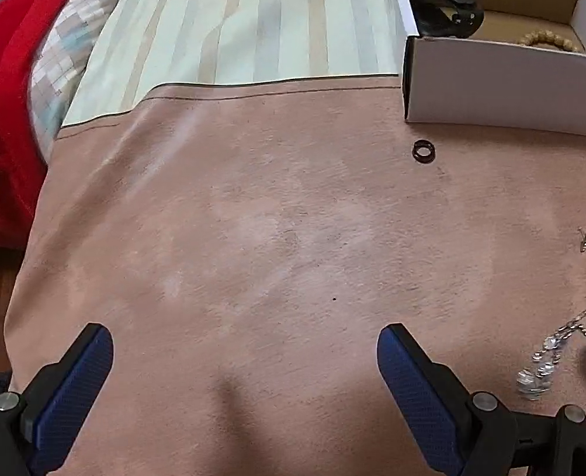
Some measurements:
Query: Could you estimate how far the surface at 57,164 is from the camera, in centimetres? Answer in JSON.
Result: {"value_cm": 25.0}
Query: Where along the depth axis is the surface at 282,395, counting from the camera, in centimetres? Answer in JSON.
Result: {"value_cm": 17.0}
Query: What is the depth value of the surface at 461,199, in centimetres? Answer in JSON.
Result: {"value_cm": 18.2}
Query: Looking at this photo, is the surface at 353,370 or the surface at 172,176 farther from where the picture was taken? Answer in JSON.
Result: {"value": "surface at 172,176"}
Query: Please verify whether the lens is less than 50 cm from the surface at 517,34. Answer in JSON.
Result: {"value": true}
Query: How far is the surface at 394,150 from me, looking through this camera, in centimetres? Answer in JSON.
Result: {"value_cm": 19.7}
